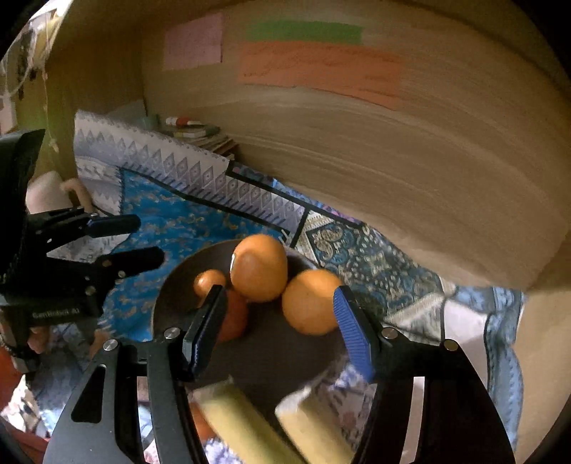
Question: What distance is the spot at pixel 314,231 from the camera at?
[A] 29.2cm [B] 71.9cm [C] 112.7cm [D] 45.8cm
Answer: [A] 29.2cm

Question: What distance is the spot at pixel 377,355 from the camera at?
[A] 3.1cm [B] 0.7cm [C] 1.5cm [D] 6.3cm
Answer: [D] 6.3cm

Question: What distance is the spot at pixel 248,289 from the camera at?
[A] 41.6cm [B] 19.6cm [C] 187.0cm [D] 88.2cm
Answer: [B] 19.6cm

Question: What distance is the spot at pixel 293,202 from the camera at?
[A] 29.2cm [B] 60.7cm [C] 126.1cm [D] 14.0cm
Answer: [A] 29.2cm

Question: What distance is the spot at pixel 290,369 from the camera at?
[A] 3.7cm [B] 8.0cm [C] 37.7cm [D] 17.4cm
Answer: [D] 17.4cm

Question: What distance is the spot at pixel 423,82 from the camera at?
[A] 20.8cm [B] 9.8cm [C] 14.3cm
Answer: [C] 14.3cm

